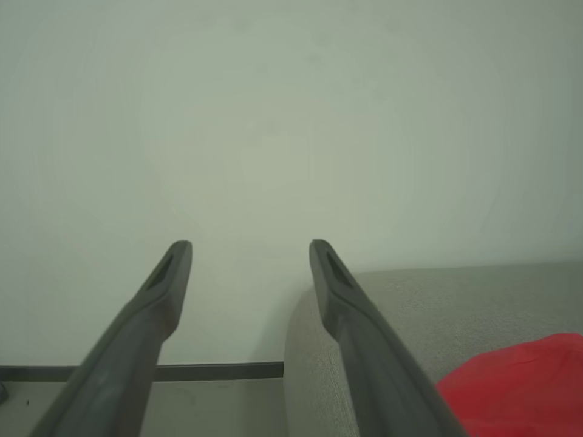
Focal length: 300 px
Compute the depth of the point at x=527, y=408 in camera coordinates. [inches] 8.2 in
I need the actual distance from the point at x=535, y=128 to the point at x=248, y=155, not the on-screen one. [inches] 17.7 in
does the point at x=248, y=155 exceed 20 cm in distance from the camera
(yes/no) yes
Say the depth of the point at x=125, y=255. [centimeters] 53.1 cm
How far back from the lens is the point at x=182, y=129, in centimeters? 45.9 cm
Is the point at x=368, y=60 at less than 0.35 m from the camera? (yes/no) no
